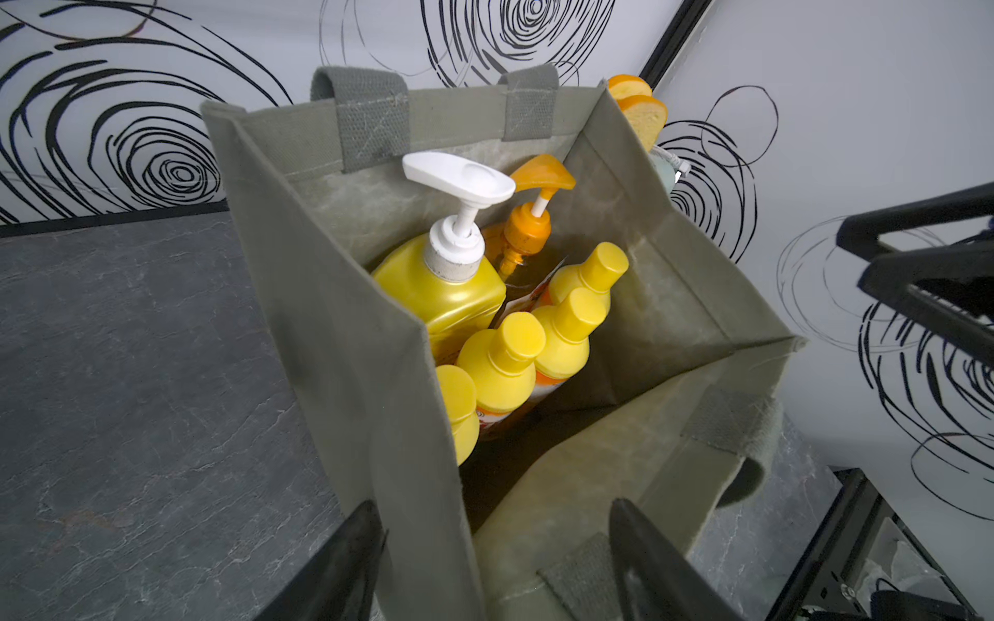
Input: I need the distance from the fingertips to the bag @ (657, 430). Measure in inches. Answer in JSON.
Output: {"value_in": 6}
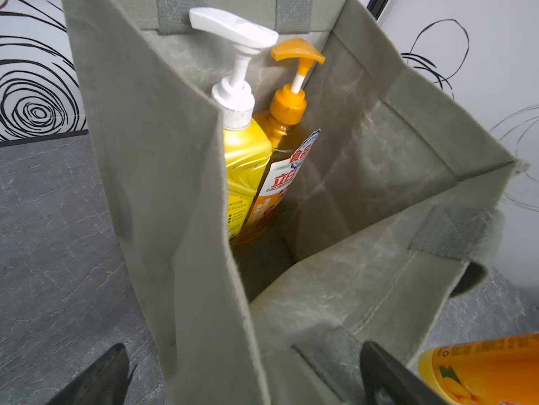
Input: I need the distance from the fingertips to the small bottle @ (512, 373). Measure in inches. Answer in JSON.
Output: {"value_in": 11}
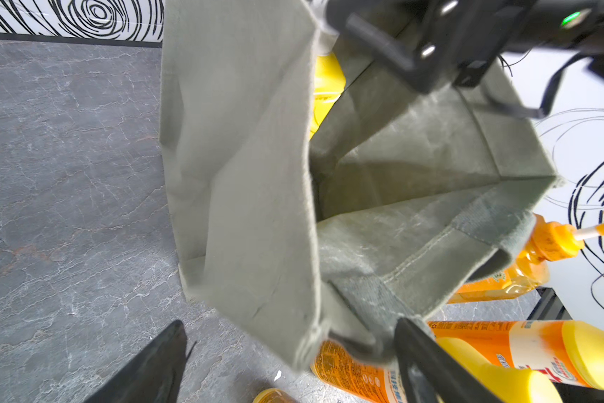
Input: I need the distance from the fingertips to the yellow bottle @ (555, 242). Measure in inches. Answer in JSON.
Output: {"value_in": 12}
